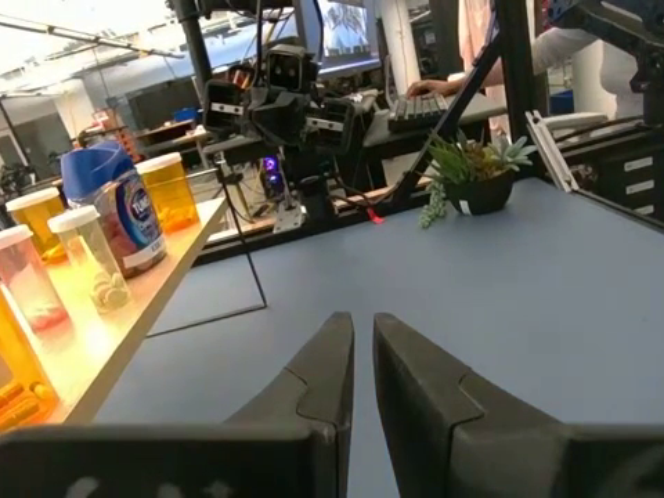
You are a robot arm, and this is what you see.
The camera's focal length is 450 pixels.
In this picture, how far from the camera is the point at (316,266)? From the viewpoint of this photo, the point at (316,266) is 53.5 cm away.
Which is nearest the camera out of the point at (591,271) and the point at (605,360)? Measured from the camera, the closer of the point at (591,271) and the point at (605,360) is the point at (605,360).
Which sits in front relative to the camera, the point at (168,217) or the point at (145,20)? From the camera's viewpoint, the closer of the point at (168,217) and the point at (145,20) is the point at (168,217).
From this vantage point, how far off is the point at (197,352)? The picture puts the point at (197,352) at a depth of 44.2 cm.
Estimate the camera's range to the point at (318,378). From the viewpoint of this photo, the point at (318,378) is 7.0 cm away.
